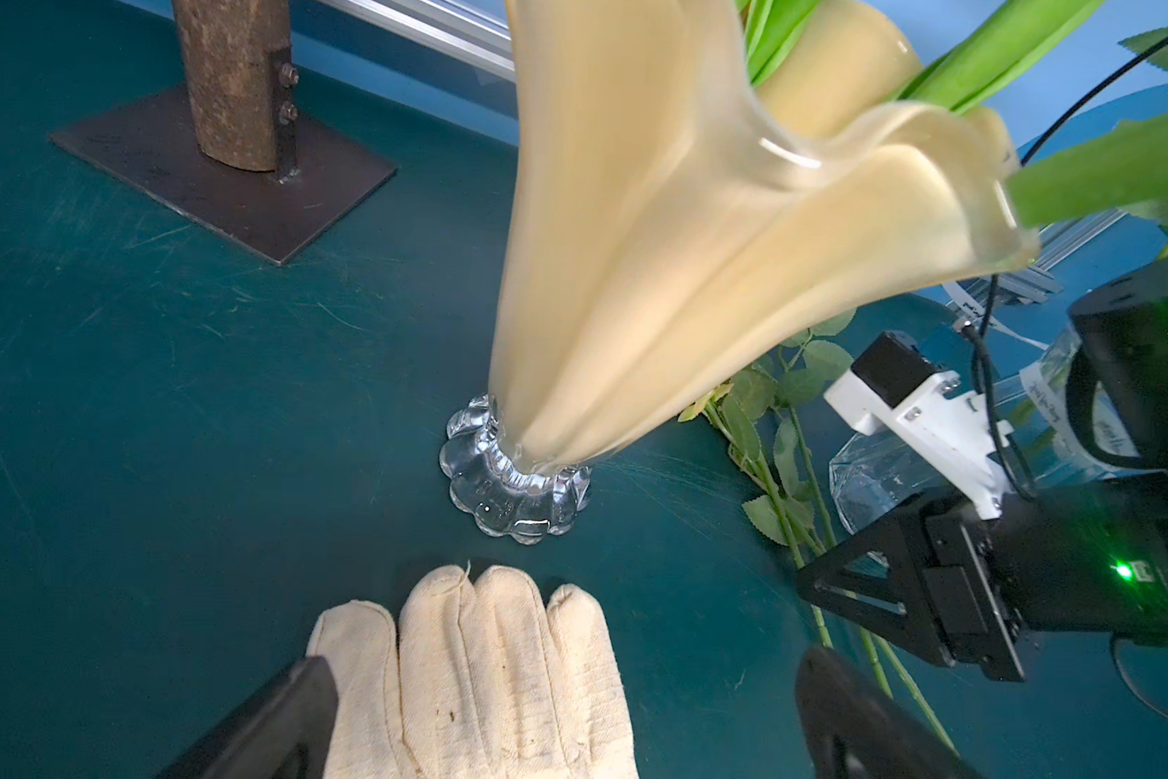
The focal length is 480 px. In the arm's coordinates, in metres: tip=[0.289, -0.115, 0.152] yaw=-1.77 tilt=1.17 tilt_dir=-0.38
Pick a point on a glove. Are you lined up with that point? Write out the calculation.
Glove: at (486, 649)
Going straight down, the gripper lands at: (441, 715)
Error right in the picture ≈ 0.015 m
Error up in the picture ≈ 0.022 m
Picture right, in the arm's axes = (cos(yaw), sin(yaw)) = (cos(-1.77), sin(-1.77)) = (-0.198, -0.980)
Picture up, in the arm's axes = (-sin(yaw), cos(yaw)) = (0.980, -0.198)
Move = error right × picture right + error up × picture up = 0.015 × (-0.198, -0.980) + 0.022 × (0.980, -0.198) = (0.019, -0.019) m
New position = tip + move = (0.289, -0.115) + (0.019, -0.019) = (0.308, -0.134) m
Distance to move = √(0.019² + (-0.019)²) = 0.027 m
Lined up (within 0.02 m)? 0.027 ≥ 0.02, so no
